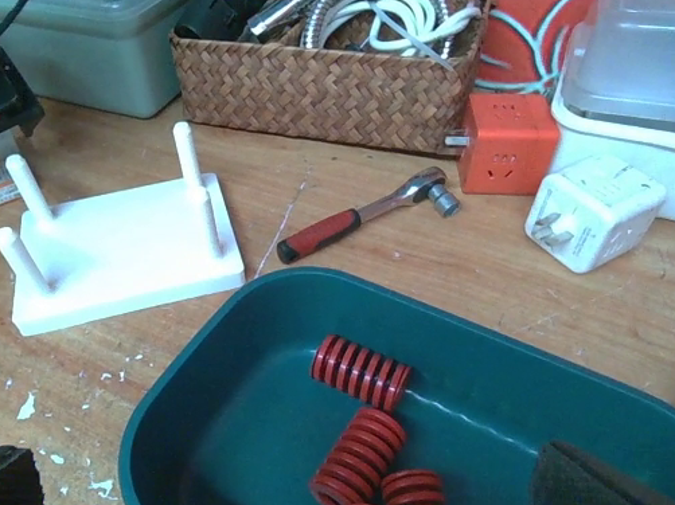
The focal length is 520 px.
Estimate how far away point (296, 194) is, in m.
0.440
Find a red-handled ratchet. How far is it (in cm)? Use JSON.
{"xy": [358, 218], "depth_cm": 39.0}
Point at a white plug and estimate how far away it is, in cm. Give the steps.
Position in the image: (590, 214)
Edges: (558, 260), (624, 162)
Size in the image = √((624 − 558)² + (260 − 162)²) = 118 px
Actual size ≈ 7.7 cm
Depth = focal length × actual size ÷ size in the image = 520 × 7.7 ÷ 118 = 33.9 cm
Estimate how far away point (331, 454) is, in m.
0.261
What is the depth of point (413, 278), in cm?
37.1
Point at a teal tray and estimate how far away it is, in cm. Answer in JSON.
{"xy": [176, 412], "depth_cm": 26.2}
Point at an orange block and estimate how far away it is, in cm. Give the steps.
Position in the image: (508, 141)
Edges: (508, 194), (511, 94)
Size in the image = √((511 − 508)² + (194 − 94)²) = 100 px
Actual size ≈ 7.7 cm
Depth = focal length × actual size ÷ size in the image = 520 × 7.7 ÷ 100 = 40.0 cm
